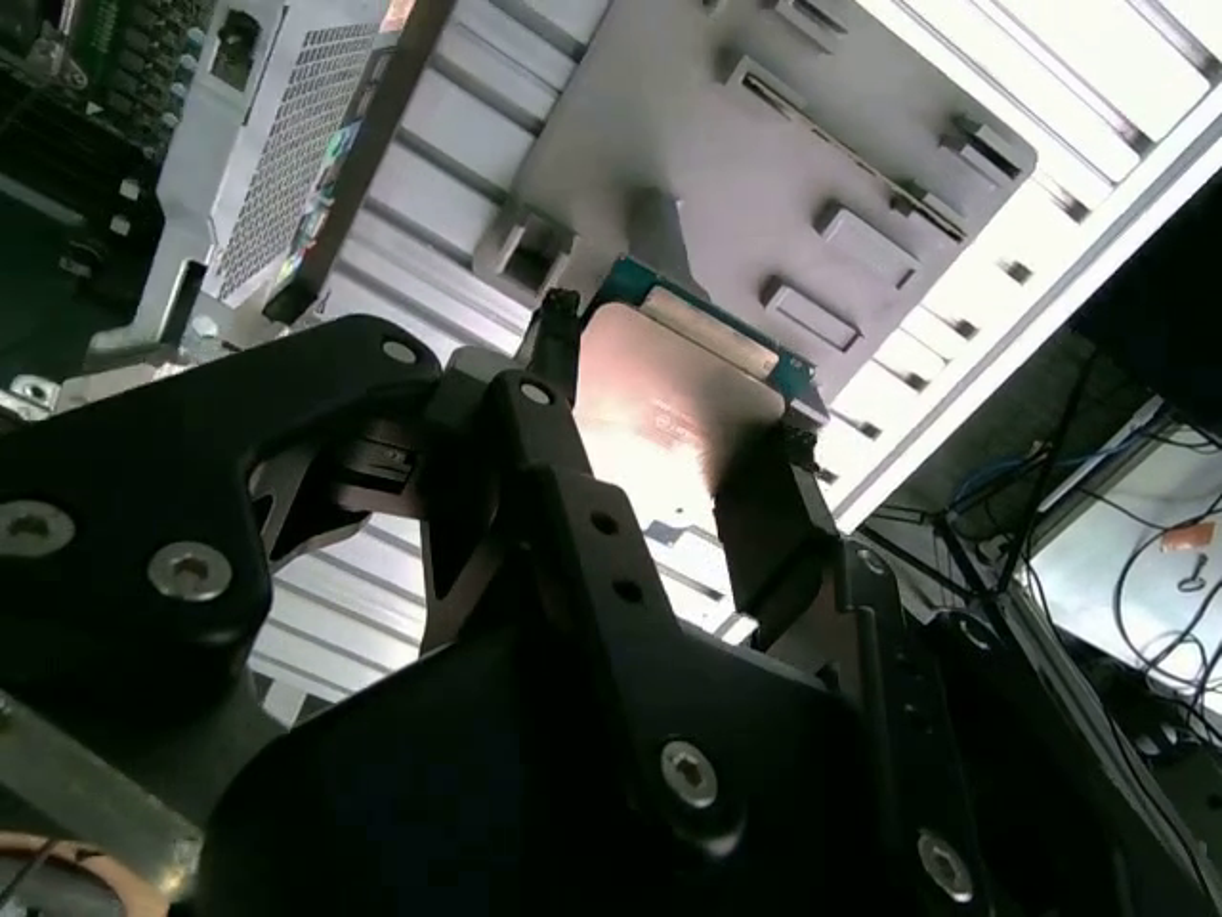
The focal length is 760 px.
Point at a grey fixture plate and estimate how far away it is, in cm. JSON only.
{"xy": [655, 113], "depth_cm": 36.7}
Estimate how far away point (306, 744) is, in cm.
5.9
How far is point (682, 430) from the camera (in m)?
0.149
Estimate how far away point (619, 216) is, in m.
0.393
